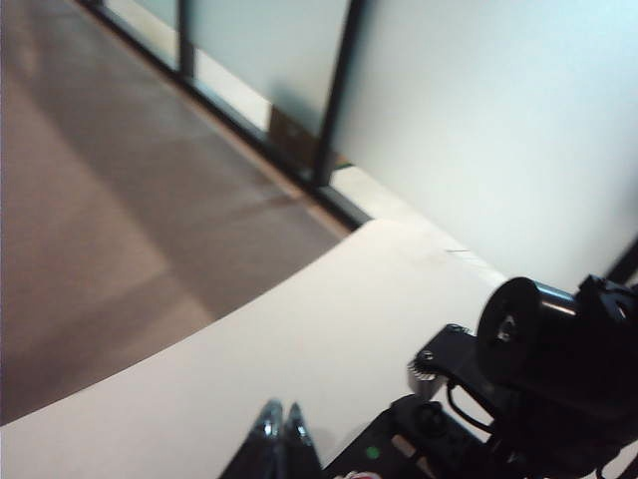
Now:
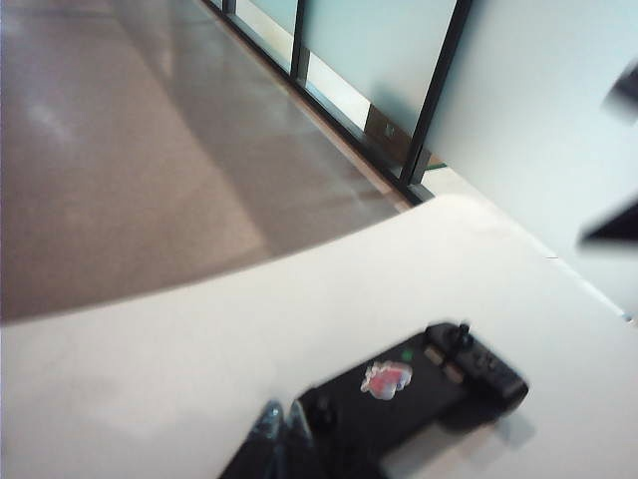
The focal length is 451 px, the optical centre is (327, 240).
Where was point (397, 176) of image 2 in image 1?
[305, 179]
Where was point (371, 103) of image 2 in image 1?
[270, 103]
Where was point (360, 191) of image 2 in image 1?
[269, 197]
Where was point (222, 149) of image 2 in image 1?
[106, 161]
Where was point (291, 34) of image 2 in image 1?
[174, 28]
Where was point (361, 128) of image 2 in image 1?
[261, 129]
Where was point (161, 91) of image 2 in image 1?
[25, 97]
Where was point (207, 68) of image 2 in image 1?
[79, 67]
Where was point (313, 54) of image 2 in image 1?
[201, 51]
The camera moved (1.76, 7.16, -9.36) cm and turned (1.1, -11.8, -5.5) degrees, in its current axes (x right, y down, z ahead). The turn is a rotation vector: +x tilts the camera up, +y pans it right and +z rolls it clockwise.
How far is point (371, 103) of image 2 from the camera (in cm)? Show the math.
Same point in image 1: (270, 103)
Lens distortion: small
Without the rotation = (270, 103) rotated by (-1.1, 11.8, 5.5) degrees = (376, 112)
Parallax in y = 112 - 103 = 9 px, too small to triangulate
Estimated depth ~ 221.8 cm
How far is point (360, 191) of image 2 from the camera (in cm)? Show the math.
Same point in image 1: (269, 197)
Lens distortion: small
Without the rotation = (269, 197) rotated by (-1.1, 11.8, 5.5) degrees = (366, 205)
Parallax in y = 205 - 191 = 14 px
Pixels from centre = 205 - 240 = -35 px
Depth = (focal length * move down - pixels from centre * move ahead) / parallax = (451 * 7.16 - (-35) * (-9.36)) / 14 = (3229.16 - 327.6) / 14 = 2901.56 / 14 = 207.3 cm
